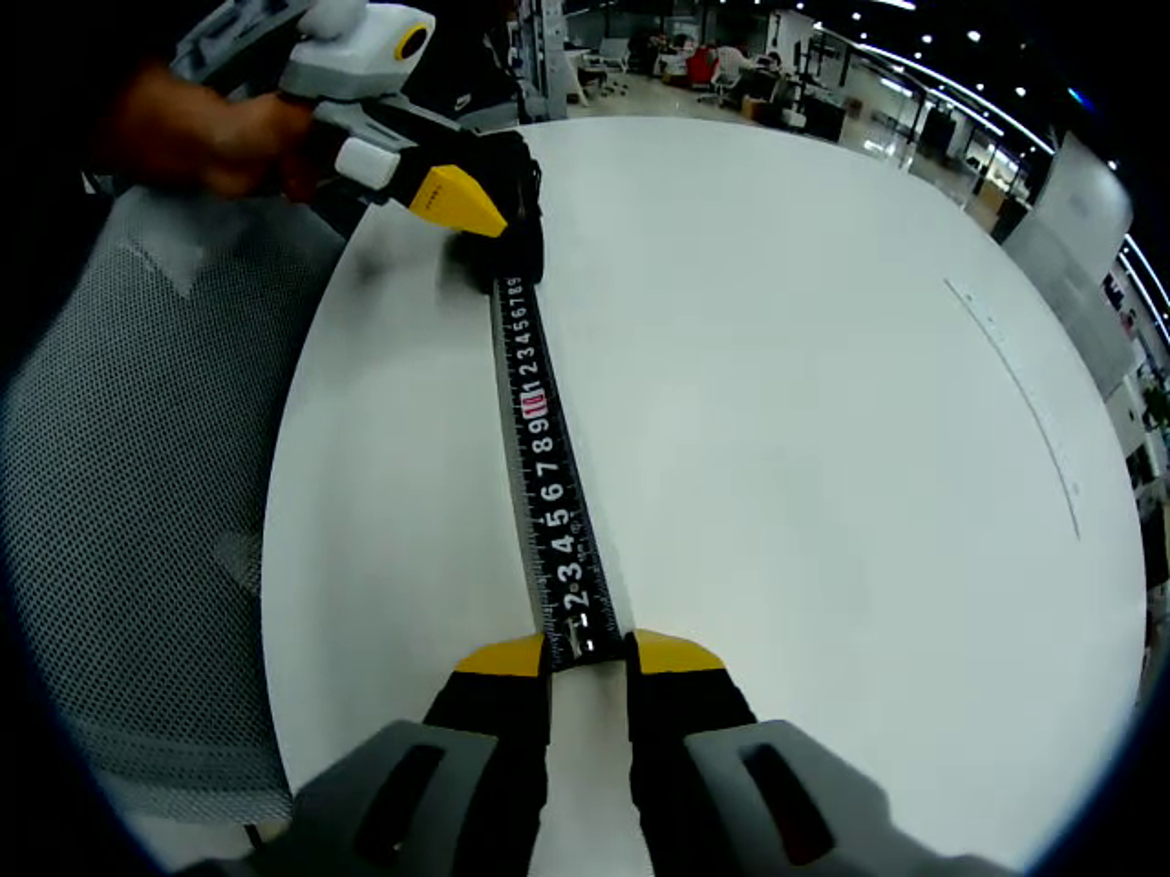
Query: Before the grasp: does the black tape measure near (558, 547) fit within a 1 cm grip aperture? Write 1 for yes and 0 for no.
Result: 0
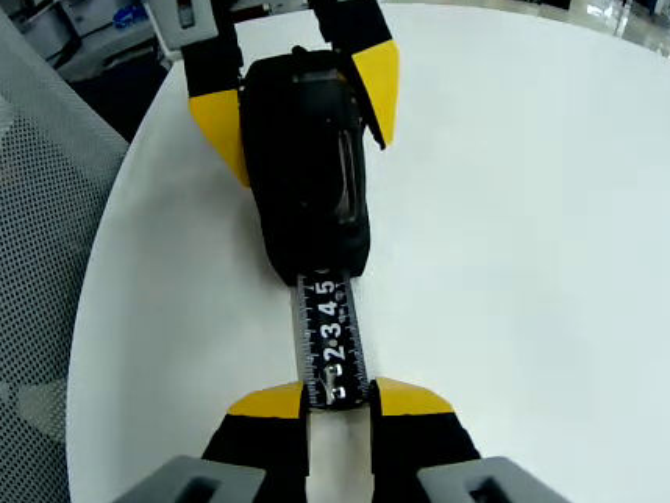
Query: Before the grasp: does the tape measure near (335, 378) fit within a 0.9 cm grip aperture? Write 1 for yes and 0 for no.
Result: 0
